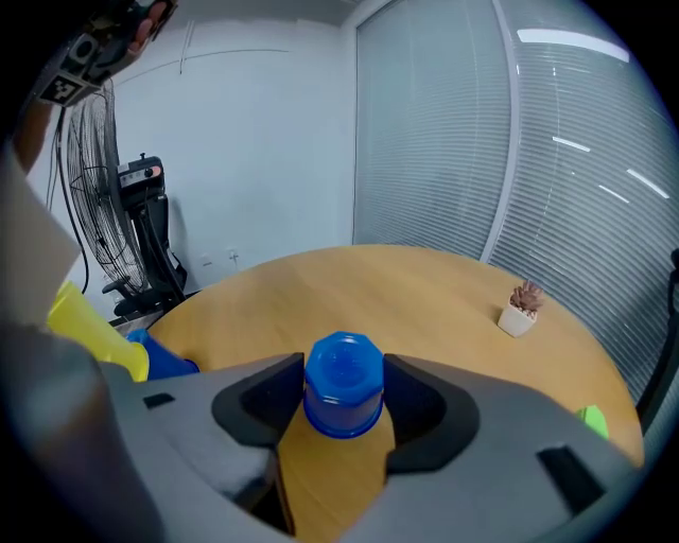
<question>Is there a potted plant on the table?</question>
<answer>Yes, there is.</answer>
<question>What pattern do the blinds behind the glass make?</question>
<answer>They make a pattern of thin, closely spaced horizontal lines.</answer>
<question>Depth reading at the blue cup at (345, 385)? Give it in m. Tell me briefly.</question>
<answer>The camera is 0.091 m from the blue cup at (345, 385).</answer>
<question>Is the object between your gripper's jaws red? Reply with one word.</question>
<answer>No</answer>
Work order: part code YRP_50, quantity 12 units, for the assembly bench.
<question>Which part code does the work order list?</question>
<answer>The work order lists part code YRP_50.</answer>
